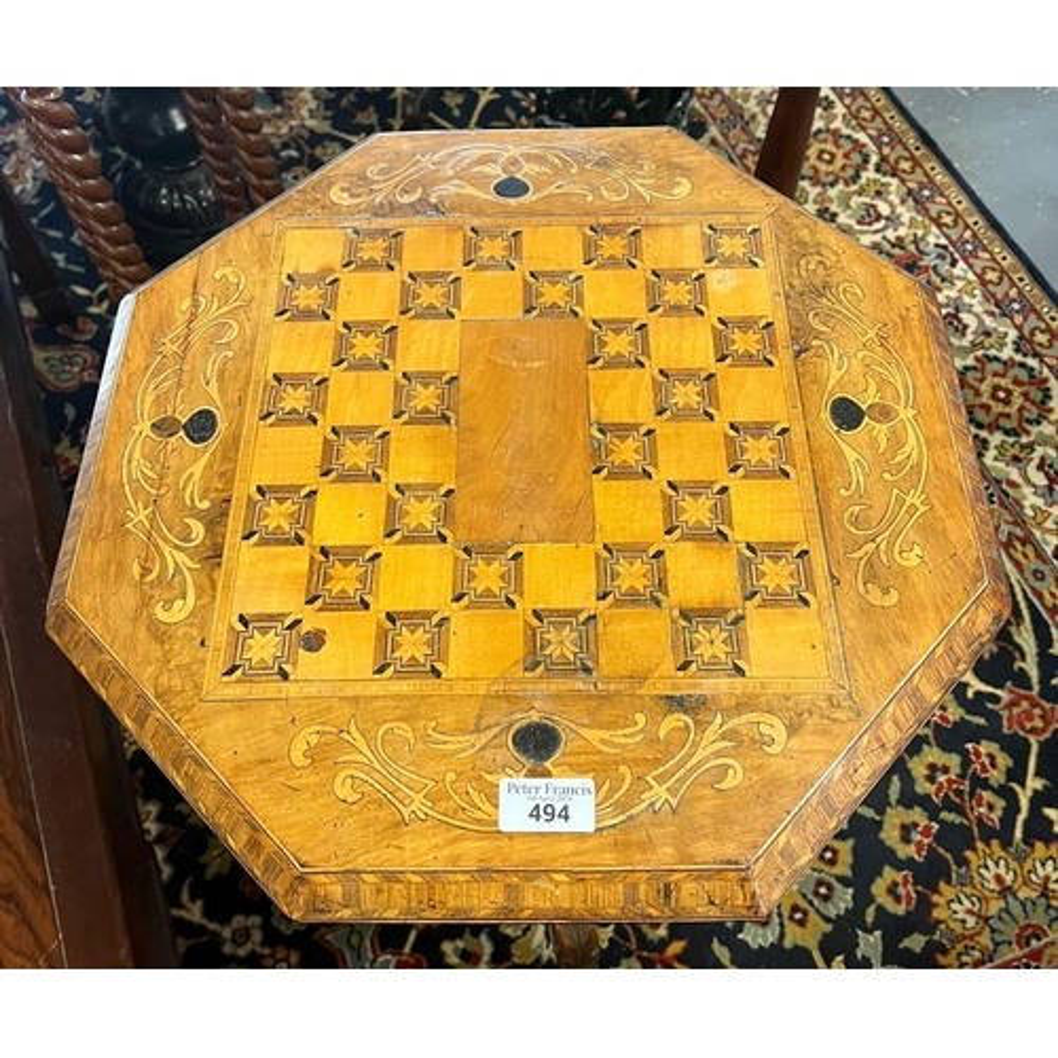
In real life, the white paper label at (546, 805) is about 4.6 centimetres long.
The light wood square at (786, 644) has a depth from the camera of 81.1 centimetres.
The span of the central wood panel at (523, 432) from edge to edge is 7.2 centimetres.
The width across the light wood square at (786, 644) works out to 4.1 centimetres.
